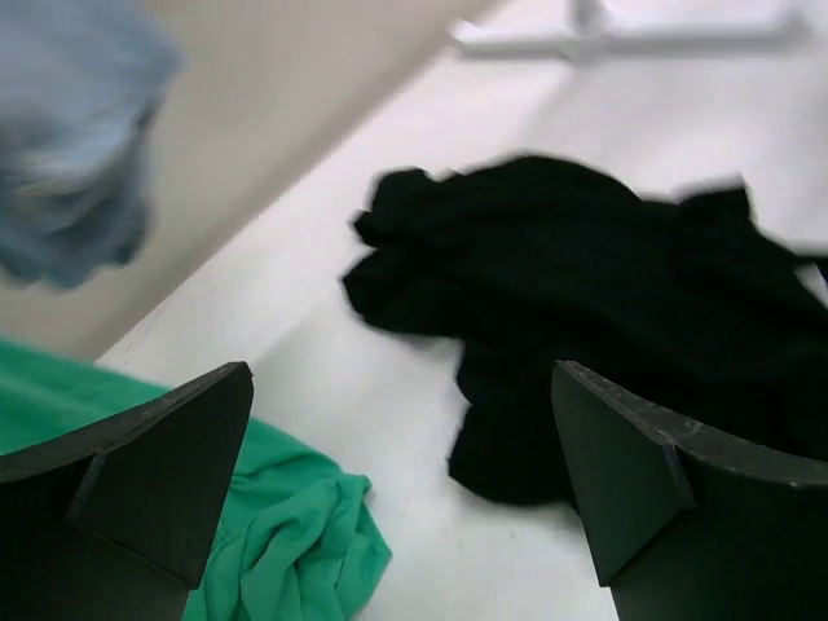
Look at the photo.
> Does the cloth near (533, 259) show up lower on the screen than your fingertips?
no
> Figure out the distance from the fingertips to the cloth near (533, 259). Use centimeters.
17.9
